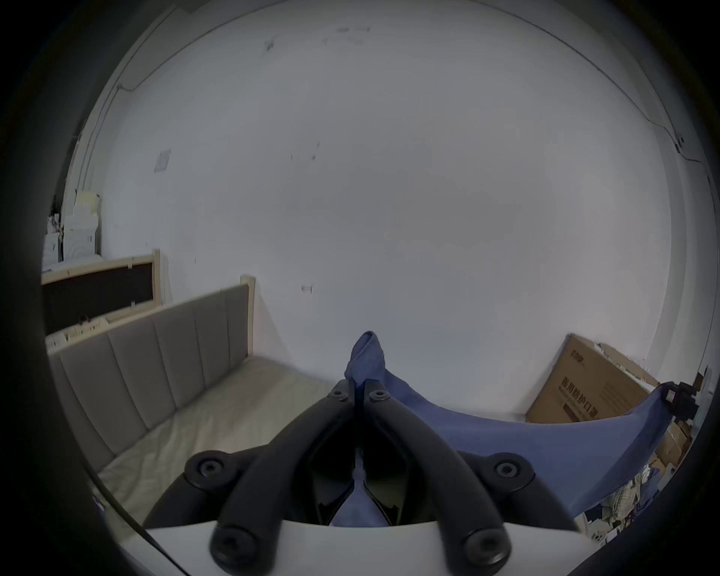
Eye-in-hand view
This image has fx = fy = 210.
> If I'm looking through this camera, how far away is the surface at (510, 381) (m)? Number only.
0.795
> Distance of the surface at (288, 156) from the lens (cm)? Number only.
77.7
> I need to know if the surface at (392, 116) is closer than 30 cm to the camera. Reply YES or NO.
NO
